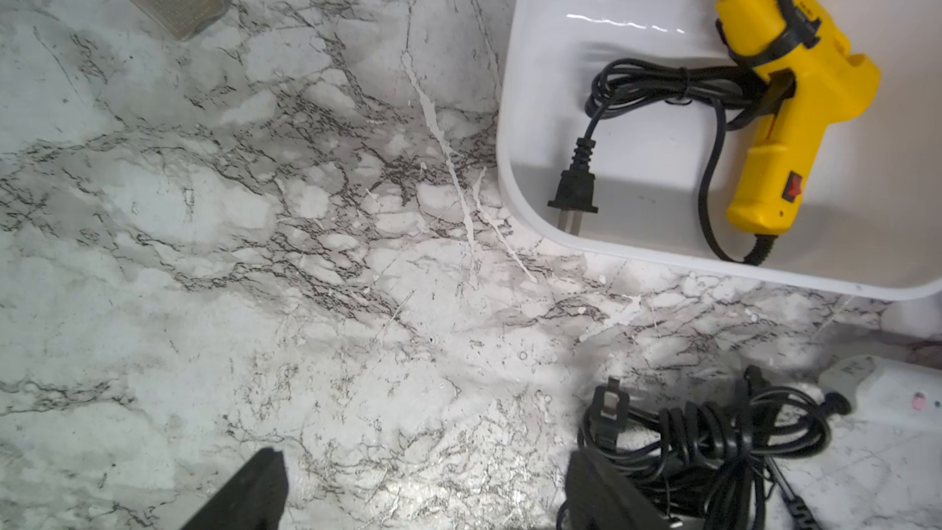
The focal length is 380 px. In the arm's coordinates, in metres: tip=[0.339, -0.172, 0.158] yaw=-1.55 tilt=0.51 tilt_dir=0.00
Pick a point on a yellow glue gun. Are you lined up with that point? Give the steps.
Yellow glue gun: pixel (781, 33)
Going straight down, the gripper lands at: (415, 344)
Error right in the picture ≈ 0.195 m
Error up in the picture ≈ 0.162 m
Picture right, in the arm's axes = (cos(yaw), sin(yaw)) = (cos(-1.55), sin(-1.55)) = (0.021, -1.000)
Picture up, in the arm's axes = (-sin(yaw), cos(yaw)) = (1.000, 0.021)
Move = error right × picture right + error up × picture up = 0.195 × (0.021, -1.000) + 0.162 × (1.000, 0.021) = (0.166, -0.192) m
New position = tip + move = (0.339, -0.172) + (0.166, -0.192) = (0.505, -0.364) m
Distance to move = √(0.166² + (-0.192)²) = 0.254 m
Lined up (within 0.02 m)? 0.254 ≥ 0.02, so no
